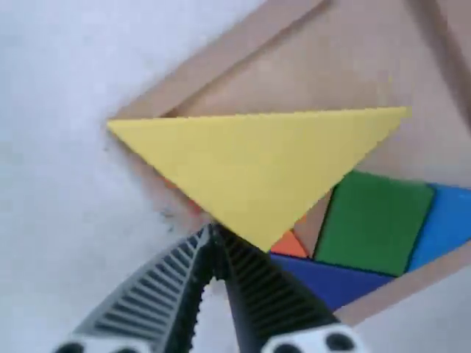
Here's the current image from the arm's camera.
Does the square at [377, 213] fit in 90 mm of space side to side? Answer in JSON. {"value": true}
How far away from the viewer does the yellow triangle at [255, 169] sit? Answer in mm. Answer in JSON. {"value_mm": 118}
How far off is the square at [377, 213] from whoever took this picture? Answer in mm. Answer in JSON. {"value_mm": 128}
